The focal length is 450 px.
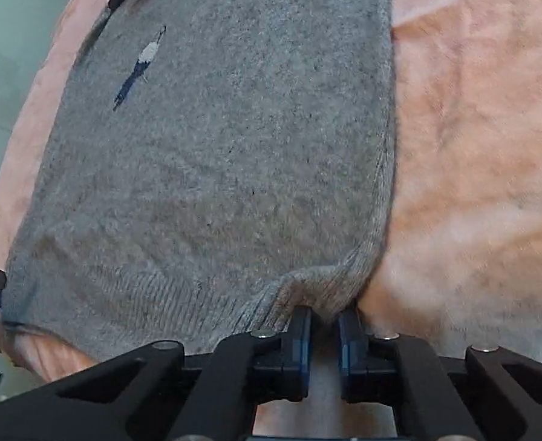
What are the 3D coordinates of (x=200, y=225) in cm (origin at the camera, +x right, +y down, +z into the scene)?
(-3.6, 0.3, 23.0)

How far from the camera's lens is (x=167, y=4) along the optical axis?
15.08 inches

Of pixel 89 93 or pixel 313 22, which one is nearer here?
pixel 313 22

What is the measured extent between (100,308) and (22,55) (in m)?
0.948

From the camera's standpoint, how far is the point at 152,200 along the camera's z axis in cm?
26.8

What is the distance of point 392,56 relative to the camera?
0.186 metres

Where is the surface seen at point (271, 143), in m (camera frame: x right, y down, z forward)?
(0.000, -0.037, 0.217)

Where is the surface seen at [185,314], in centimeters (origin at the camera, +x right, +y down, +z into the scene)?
(-4.2, 4.5, 21.3)

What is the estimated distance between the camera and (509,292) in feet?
0.415

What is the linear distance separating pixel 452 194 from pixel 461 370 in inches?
3.25

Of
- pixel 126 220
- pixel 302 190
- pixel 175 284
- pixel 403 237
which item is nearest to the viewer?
pixel 403 237

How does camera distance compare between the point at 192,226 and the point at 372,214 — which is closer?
the point at 372,214

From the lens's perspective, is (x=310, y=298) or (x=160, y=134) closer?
(x=310, y=298)

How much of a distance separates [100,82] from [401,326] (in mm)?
396

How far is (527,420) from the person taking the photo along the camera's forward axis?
56mm

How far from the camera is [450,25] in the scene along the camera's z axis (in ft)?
0.559

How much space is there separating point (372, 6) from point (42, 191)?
37.7cm

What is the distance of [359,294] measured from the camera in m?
0.161

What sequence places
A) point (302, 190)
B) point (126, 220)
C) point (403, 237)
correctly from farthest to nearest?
point (126, 220), point (302, 190), point (403, 237)

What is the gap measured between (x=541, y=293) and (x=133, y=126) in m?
0.297

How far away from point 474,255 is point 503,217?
0.016m

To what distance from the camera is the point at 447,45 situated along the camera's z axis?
16.9 cm

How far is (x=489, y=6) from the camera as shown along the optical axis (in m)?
0.158
